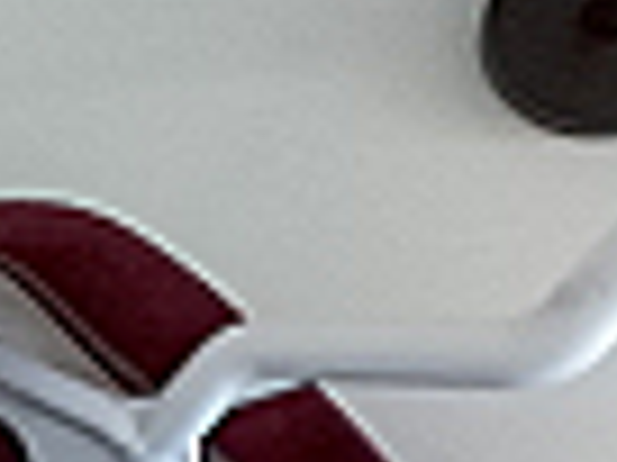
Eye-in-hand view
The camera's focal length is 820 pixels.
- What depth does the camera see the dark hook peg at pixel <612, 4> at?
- 7 in.
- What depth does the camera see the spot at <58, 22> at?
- 8 in.
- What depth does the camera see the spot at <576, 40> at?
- 7 in.
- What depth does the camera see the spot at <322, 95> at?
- 7 in.
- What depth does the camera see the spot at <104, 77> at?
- 8 in.
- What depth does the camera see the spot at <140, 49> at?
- 8 in.
